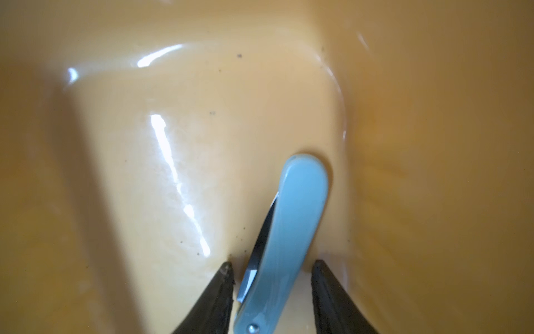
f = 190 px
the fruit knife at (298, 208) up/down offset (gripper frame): Up by 3.3 centimeters.
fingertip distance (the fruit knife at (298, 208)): 3.6 centimeters.
